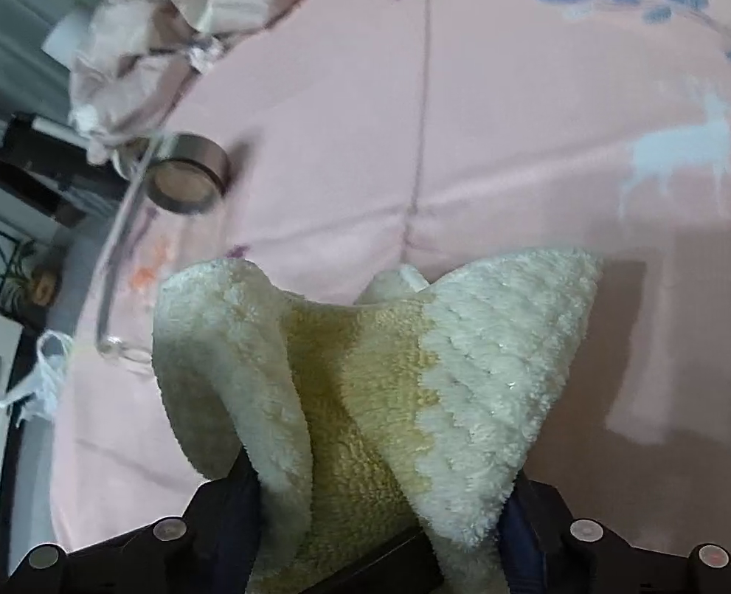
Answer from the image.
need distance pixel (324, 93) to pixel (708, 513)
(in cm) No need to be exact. Just about 34 cm.
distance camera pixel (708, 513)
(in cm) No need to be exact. Approximately 10 cm.
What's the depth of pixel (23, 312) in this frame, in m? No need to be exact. Pixel (23, 312) sits about 1.77 m away.
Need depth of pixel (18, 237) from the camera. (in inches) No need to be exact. Its depth is about 74 in.
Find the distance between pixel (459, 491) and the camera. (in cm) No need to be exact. That's 9 cm.
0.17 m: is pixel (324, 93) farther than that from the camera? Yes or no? Yes.
